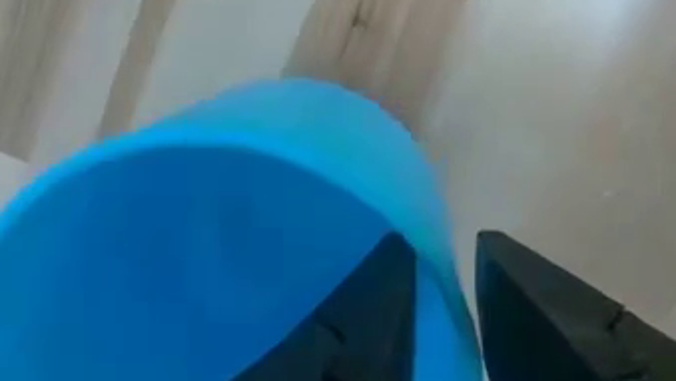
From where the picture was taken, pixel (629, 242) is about 185 millimeters away.
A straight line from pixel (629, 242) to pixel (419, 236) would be 117 millimeters long.
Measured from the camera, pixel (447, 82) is 177 millimeters away.
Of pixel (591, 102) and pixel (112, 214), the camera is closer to pixel (112, 214).
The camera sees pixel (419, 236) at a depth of 94 millimeters.
